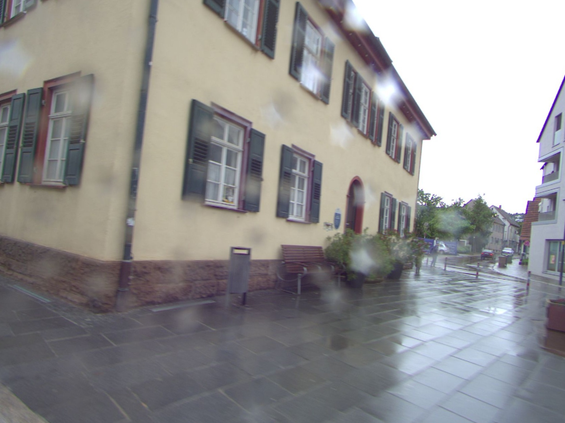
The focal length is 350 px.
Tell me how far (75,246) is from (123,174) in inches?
47.3

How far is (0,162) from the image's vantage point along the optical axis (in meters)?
6.65

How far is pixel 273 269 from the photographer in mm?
7556

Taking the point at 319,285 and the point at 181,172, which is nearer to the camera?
the point at 181,172

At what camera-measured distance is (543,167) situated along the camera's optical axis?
38.8 metres

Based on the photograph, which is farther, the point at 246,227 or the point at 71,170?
the point at 246,227

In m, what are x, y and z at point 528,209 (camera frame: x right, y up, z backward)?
(35.87, 0.27, -52.72)

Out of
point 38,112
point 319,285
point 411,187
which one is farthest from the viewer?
point 411,187

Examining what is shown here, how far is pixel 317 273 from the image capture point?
7.72m

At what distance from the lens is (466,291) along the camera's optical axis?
12.1 meters

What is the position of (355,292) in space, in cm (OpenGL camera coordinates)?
(189, -202, -914)

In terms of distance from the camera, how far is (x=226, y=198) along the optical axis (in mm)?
6602

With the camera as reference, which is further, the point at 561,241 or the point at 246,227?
the point at 561,241

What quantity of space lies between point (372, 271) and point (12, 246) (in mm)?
7492

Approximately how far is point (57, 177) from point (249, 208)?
3.22 m

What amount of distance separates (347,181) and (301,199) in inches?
104

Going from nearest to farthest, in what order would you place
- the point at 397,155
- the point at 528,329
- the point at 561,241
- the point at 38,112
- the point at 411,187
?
the point at 38,112
the point at 528,329
the point at 397,155
the point at 411,187
the point at 561,241

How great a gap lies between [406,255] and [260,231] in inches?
286

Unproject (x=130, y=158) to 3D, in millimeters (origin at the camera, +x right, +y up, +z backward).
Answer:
(-2043, 682, -4716)

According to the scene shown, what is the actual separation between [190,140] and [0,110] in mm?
4576

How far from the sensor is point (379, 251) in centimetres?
909

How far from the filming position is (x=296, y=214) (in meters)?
8.72

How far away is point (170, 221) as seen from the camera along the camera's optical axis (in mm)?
5310
